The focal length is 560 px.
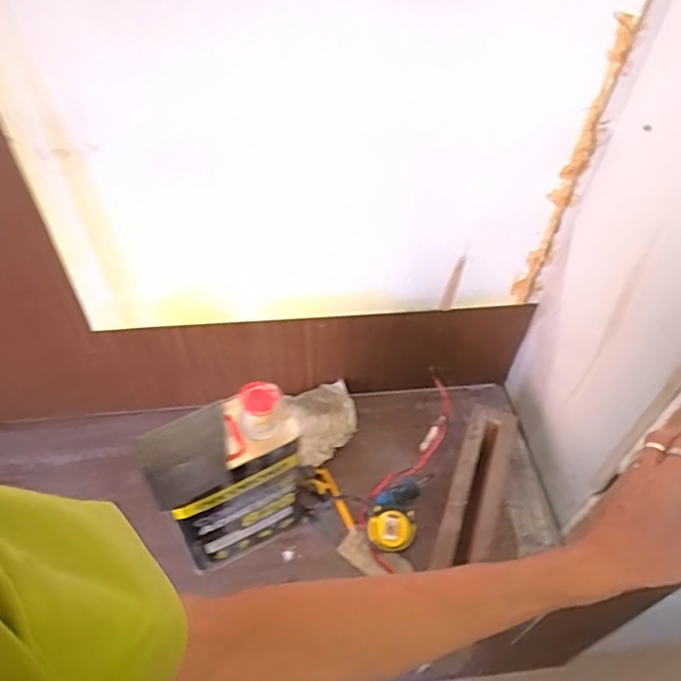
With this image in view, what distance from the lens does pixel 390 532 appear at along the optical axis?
76.1 cm

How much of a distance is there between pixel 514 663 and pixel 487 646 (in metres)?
0.065

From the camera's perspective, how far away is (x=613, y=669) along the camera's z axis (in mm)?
1288

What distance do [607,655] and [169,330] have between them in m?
1.235

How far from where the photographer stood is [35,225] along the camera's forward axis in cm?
68.3

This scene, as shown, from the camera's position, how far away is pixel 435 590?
37.7cm

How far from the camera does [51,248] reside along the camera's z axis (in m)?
0.714

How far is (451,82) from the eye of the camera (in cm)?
57.1

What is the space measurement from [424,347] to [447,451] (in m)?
0.170

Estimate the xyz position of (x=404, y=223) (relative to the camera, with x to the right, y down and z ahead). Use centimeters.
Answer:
(8.3, -15.2, 72.7)

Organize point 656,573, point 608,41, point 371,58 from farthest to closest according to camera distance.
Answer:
point 608,41, point 371,58, point 656,573

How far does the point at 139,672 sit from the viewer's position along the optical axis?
270 mm

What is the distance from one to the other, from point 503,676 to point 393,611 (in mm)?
1096

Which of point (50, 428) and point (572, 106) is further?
point (50, 428)

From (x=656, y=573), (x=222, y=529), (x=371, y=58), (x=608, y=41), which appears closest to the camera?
(x=656, y=573)

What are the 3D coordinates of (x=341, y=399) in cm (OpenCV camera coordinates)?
(0.2, 9.7, 92.0)

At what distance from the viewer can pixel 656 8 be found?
0.559 m

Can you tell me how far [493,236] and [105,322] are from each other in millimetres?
543

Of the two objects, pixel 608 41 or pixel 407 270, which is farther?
pixel 407 270

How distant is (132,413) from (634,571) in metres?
0.773

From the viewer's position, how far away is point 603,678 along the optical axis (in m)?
1.280

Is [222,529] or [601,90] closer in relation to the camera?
[601,90]

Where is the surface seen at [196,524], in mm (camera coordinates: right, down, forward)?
(-168, 214, 654)
